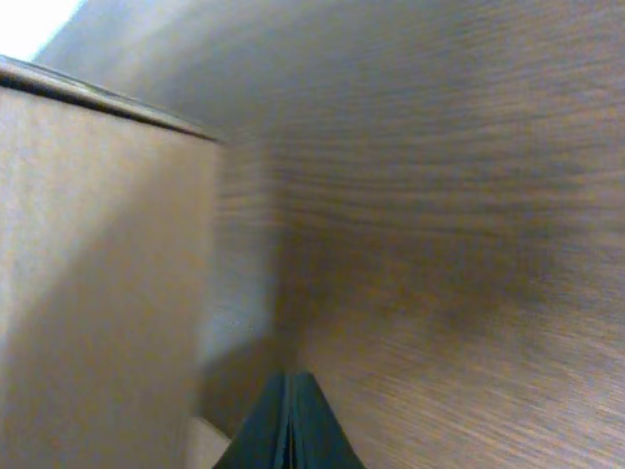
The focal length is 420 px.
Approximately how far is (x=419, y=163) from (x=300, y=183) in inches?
2.53

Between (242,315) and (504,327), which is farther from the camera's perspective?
(242,315)

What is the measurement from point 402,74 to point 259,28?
108 millimetres

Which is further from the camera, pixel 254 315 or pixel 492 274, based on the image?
pixel 254 315

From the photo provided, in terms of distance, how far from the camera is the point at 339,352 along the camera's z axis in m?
0.18

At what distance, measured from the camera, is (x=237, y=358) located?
0.23 m

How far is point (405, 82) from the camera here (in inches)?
6.57

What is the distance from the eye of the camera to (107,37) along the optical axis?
0.41 meters

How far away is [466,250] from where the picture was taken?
0.480 feet

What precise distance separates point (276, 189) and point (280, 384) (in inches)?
5.67

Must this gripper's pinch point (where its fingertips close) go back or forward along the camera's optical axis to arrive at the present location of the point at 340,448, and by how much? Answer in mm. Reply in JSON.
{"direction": "back", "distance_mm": 34}

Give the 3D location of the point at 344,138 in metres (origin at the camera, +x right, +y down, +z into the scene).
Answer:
(0.014, -0.042, 0.187)

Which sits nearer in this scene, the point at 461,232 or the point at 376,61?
the point at 461,232

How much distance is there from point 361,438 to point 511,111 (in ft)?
0.44

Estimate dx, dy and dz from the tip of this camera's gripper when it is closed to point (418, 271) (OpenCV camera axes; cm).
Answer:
(4.4, -2.1, 6.4)

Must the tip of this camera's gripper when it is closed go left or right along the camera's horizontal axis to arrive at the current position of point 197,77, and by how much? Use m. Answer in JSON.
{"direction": "left", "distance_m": 0.073}

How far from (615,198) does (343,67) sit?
119 millimetres

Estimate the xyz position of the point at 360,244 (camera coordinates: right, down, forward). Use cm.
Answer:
(2.0, 0.4, 17.8)

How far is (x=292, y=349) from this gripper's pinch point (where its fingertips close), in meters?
0.11

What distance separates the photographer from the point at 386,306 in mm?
167

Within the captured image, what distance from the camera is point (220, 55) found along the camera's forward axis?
0.859 feet

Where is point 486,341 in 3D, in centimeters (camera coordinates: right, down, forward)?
(5.6, 3.5, 14.0)

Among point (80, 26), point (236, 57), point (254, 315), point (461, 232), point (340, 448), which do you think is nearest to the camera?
point (340, 448)

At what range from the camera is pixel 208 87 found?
0.27 metres

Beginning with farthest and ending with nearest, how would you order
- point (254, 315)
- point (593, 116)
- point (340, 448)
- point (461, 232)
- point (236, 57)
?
point (236, 57), point (254, 315), point (461, 232), point (593, 116), point (340, 448)

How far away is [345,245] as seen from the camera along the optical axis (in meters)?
0.18
